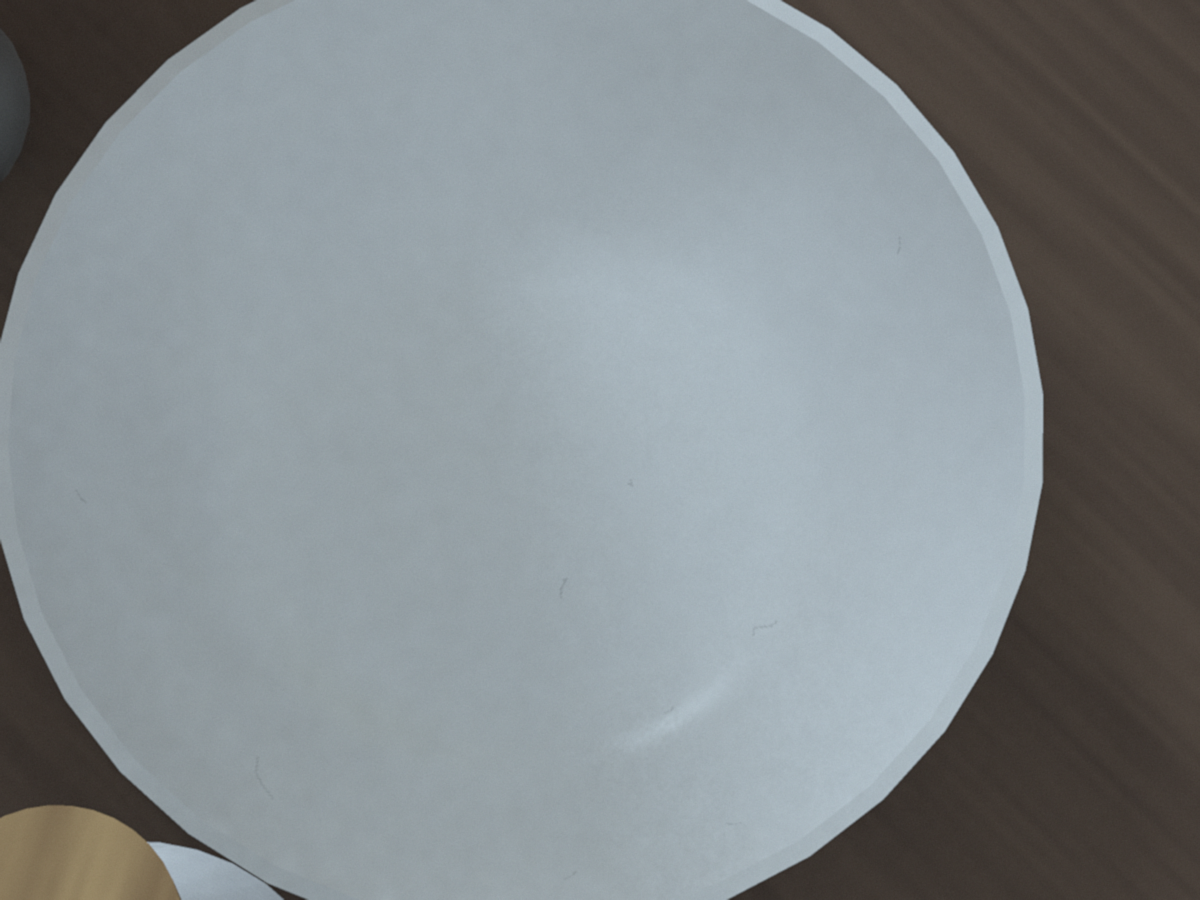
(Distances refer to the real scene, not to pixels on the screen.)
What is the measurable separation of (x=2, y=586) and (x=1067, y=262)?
192 mm

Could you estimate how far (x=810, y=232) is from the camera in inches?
30.76

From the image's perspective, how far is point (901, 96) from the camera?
2.505 feet

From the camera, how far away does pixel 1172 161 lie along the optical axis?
802mm

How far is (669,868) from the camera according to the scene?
737 mm

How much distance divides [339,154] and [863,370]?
97 mm

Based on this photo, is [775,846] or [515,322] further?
[515,322]

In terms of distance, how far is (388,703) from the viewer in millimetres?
769

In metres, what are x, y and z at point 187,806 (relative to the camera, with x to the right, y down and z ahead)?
(-0.066, 0.057, 0.729)

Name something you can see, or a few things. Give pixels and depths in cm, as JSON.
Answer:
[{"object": "bowl", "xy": [517, 443], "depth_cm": 78.2}]

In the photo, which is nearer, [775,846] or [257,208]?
[775,846]

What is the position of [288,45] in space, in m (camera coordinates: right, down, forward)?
(-0.052, -0.068, 0.773)

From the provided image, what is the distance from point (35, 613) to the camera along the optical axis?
73.8 cm

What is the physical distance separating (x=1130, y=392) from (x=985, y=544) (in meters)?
0.056

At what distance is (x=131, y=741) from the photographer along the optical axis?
0.734m

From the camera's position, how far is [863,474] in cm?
77.4

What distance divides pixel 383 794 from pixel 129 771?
0.047m
